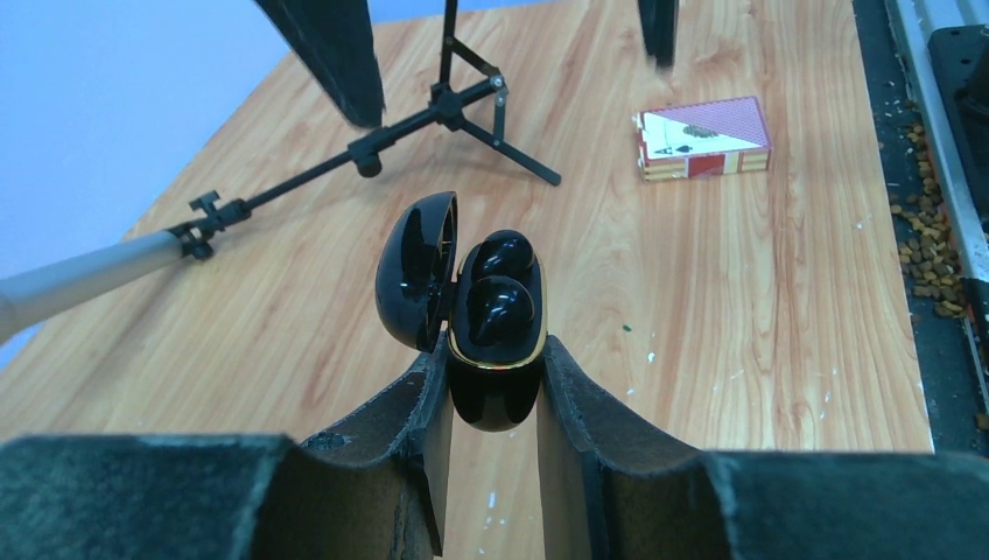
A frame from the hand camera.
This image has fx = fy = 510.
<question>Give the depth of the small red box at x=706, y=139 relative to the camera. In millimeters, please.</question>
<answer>The depth of the small red box at x=706, y=139 is 381 mm.</answer>
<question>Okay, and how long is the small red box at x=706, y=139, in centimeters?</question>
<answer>The longest visible dimension of the small red box at x=706, y=139 is 9.2 cm.</answer>
